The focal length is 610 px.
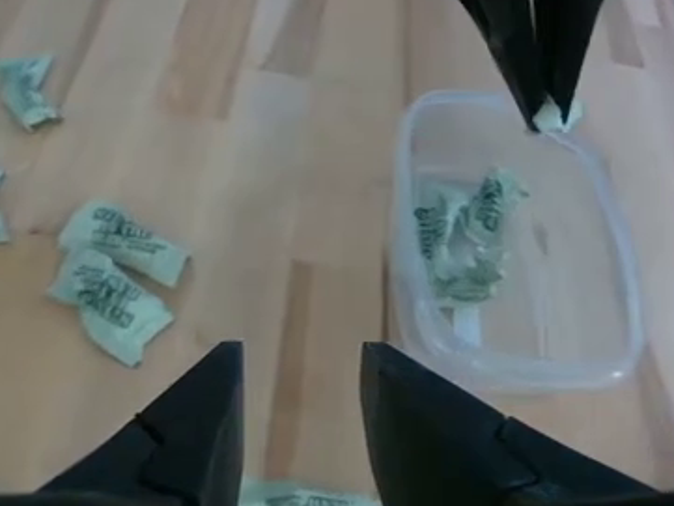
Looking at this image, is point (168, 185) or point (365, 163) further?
point (365, 163)

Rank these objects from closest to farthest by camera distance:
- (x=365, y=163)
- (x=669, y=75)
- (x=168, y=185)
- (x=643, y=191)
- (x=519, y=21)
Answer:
(x=519, y=21), (x=168, y=185), (x=365, y=163), (x=643, y=191), (x=669, y=75)

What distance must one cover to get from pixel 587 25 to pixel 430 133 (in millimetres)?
99

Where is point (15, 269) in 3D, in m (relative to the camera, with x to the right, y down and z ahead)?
(-0.137, 0.007, 0.246)

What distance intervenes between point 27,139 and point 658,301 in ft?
1.053

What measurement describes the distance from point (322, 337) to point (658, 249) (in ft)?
0.631

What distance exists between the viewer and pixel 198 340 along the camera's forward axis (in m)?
0.249

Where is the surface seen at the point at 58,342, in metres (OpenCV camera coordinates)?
(-0.112, 0.036, 0.233)

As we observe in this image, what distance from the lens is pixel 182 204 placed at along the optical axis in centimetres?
28.5

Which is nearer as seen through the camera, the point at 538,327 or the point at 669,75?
the point at 538,327

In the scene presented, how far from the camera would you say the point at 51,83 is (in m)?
0.309

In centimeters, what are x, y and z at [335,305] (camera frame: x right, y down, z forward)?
(-0.2, 2.3, 27.4)

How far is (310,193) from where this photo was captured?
1.009ft

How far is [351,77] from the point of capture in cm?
36.4

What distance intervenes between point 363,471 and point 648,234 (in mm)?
210

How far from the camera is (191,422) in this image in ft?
0.238

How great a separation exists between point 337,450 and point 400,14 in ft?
0.964

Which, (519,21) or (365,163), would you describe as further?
(365,163)

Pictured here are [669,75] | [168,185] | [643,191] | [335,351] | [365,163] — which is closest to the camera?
[335,351]

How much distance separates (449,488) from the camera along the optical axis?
0.070 meters

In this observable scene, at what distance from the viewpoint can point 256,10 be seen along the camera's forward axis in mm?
381

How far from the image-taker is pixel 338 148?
0.329 meters
